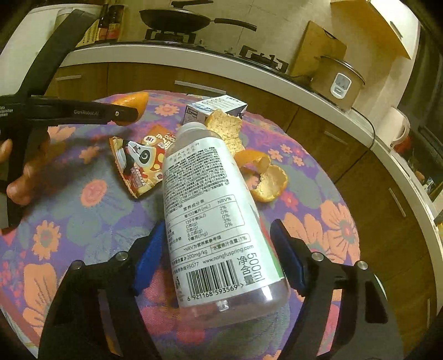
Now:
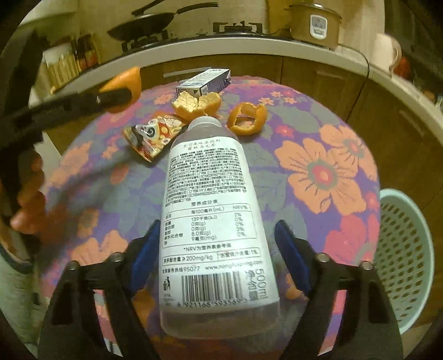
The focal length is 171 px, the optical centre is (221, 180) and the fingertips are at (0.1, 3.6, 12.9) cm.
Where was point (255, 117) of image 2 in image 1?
[261, 173]
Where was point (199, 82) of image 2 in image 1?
[214, 109]
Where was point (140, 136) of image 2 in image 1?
[131, 158]
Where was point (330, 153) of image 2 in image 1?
[326, 236]
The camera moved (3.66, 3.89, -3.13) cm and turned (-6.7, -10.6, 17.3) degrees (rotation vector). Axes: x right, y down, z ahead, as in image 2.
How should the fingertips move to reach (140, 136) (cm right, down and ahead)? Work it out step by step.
Match in image 1: (131, 158)
Lens distortion: too large to triangulate
Depth ≈ 19.6 cm
Right of the camera ≈ -10.3 cm
Down from the camera ≈ -5.6 cm
From the fingertips = (right, down, depth) − fingertips = (-10.3, -5.6, 19.6) − (0.1, 3.6, 12.9) = (-10.4, -9.2, 6.7) cm
Is that point where the fingertips would close? no
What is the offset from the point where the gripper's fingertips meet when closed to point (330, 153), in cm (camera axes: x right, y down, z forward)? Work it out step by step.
Match in image 1: (326, 236)
Lens distortion: too large to triangulate
Depth ≈ 18.8 cm
Right of the camera ≈ 14.2 cm
Down from the camera ≈ -3.5 cm
From the fingertips = (right, down, depth) − fingertips = (14.2, -3.5, 18.8) − (0.1, 3.6, 12.9) = (14.1, -7.1, 5.9) cm
Is that point where the fingertips would close? no
